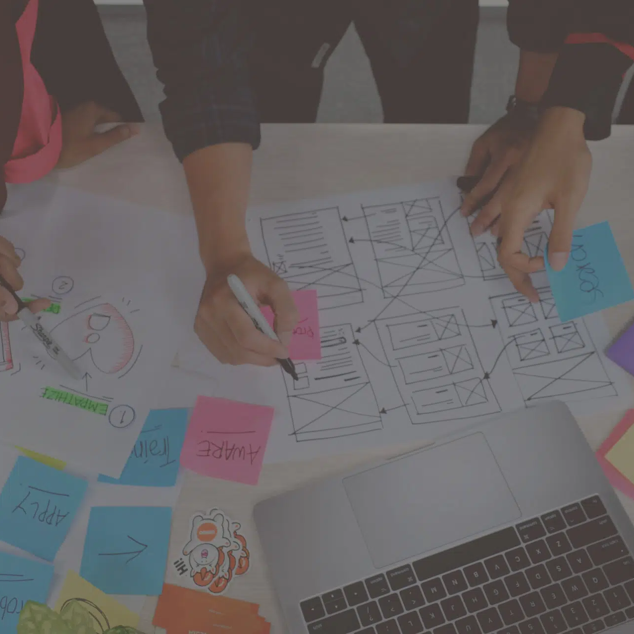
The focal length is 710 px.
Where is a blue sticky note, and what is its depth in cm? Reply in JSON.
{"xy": [35, 507], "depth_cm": 62.3}
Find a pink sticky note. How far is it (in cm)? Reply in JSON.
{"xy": [622, 478], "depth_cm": 62.1}
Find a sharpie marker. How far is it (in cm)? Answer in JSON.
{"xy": [41, 332], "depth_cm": 66.5}
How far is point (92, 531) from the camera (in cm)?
61.7
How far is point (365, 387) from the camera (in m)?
0.66
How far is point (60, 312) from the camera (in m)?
0.70
